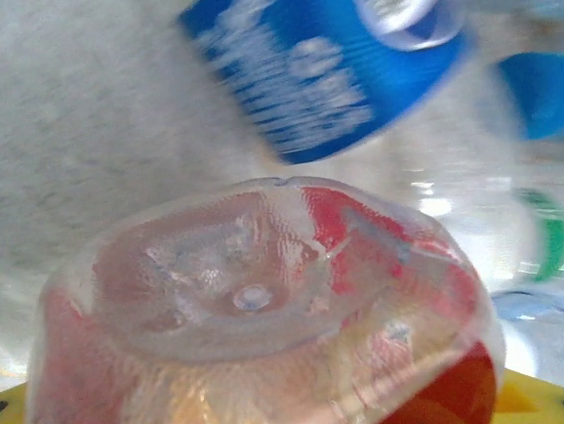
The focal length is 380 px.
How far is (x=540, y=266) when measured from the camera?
0.439 feet

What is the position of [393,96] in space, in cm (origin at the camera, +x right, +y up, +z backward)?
(2.2, 2.3, -7.8)

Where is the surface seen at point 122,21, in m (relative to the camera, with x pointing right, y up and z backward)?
(-0.043, 0.051, -0.102)

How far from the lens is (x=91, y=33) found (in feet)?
0.33

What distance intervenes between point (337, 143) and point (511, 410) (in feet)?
0.19

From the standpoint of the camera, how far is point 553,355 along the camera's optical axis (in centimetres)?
15.3

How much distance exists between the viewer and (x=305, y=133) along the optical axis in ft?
0.27

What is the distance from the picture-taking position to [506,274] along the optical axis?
0.426ft

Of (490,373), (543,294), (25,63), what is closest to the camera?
(490,373)

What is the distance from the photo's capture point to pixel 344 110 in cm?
7.9

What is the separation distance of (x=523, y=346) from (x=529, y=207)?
2.30 inches

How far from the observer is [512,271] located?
13.0 centimetres

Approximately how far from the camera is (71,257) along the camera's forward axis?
108mm

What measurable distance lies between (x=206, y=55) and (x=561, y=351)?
0.567ft

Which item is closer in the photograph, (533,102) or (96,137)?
(96,137)

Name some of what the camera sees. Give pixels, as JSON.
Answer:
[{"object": "red-yellow labelled bottle", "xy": [261, 315]}]

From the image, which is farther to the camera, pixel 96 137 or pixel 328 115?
pixel 96 137

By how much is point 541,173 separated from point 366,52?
136 mm
